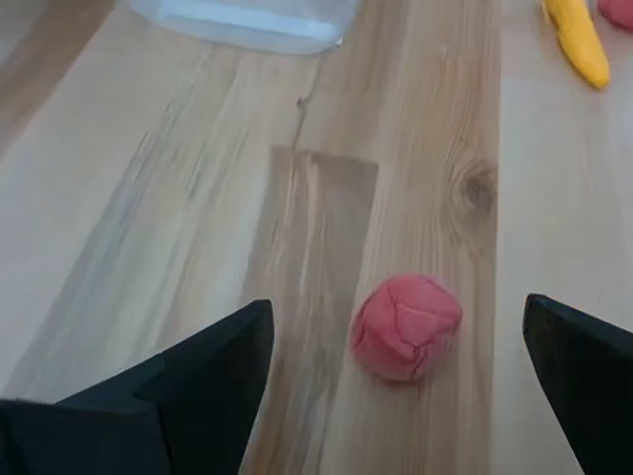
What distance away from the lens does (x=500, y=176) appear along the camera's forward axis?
152 millimetres

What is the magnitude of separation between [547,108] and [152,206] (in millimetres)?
158

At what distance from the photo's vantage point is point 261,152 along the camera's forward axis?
0.160 m

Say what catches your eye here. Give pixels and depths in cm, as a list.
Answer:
- small pink-red ball [406, 326]: 10.4 cm

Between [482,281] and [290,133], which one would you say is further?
[290,133]

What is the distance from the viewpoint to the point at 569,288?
130 millimetres

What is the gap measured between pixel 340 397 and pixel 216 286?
50 millimetres

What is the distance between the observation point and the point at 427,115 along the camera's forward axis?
0.167 metres

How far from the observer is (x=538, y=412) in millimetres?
113

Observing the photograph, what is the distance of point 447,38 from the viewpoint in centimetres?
19.0

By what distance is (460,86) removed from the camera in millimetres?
175

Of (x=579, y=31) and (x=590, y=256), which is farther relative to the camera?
(x=579, y=31)

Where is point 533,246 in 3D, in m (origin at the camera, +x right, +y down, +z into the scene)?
(0.073, 0.003, 0.138)

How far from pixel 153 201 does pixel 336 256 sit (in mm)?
66

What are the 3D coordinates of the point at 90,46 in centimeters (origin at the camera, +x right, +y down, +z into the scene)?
(-9.5, -8.1, 19.0)

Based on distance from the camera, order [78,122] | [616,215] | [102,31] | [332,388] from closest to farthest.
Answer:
[332,388], [616,215], [78,122], [102,31]

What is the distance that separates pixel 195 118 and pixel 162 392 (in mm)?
128

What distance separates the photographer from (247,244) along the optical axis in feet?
0.465
